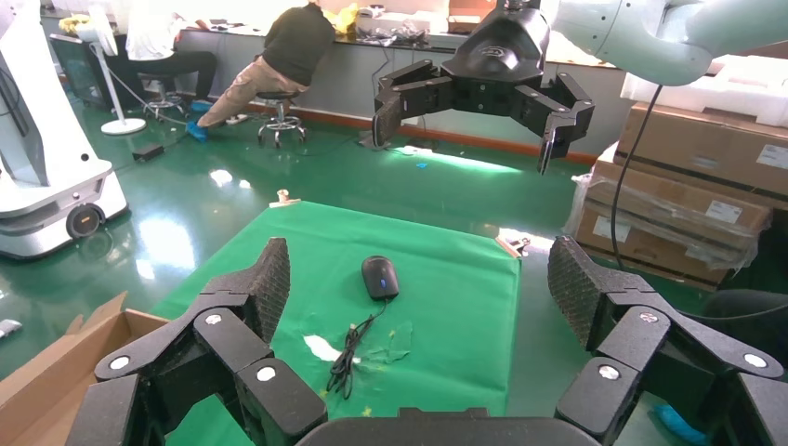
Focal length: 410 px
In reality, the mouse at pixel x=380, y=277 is 2.3 inches wide.
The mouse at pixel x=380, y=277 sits 28.0 inches from the camera.
